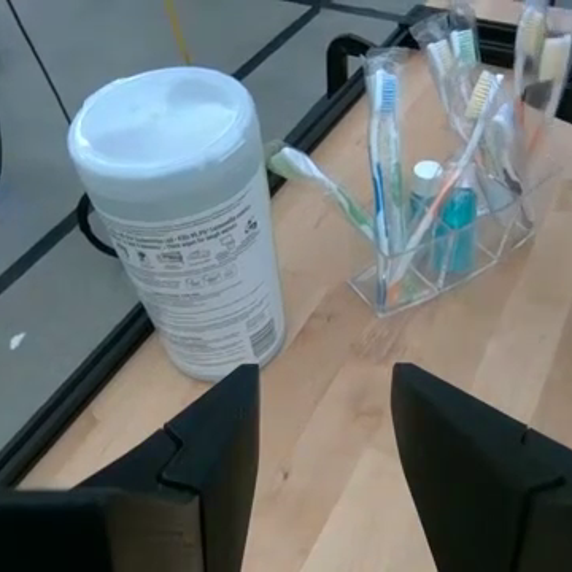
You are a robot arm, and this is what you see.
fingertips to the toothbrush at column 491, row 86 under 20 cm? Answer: No.
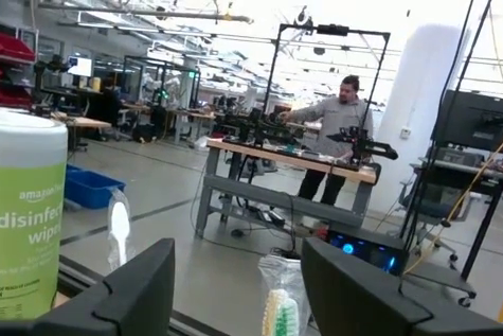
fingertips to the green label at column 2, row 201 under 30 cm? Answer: Yes.
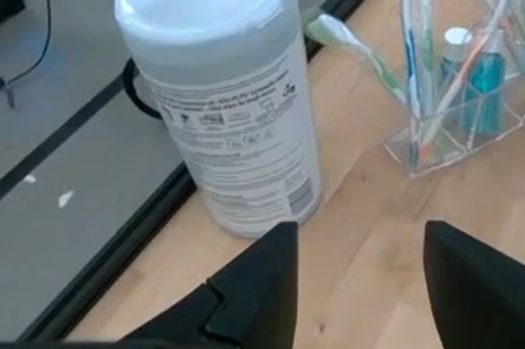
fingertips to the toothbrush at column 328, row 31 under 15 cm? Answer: No.
